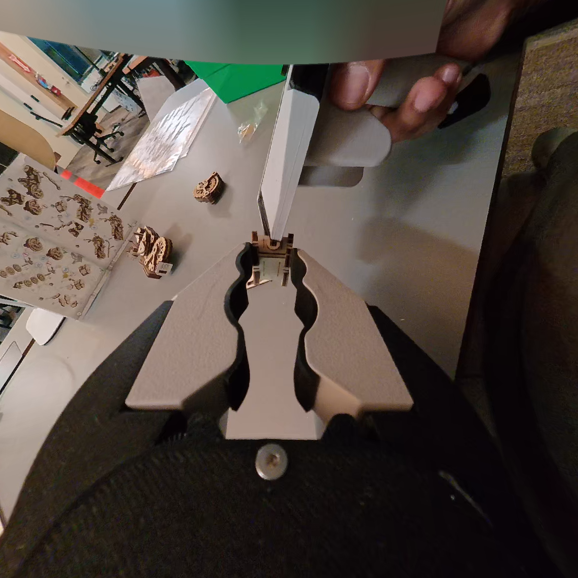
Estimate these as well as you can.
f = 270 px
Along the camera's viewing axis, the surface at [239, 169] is 33.2cm out.
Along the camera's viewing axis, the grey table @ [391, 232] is 18.8cm out.
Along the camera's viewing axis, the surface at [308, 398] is 8.0cm out.
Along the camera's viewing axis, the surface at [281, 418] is 17.4cm out.
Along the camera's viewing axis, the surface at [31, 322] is 49.0cm out.
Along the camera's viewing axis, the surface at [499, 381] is 13.3cm out.
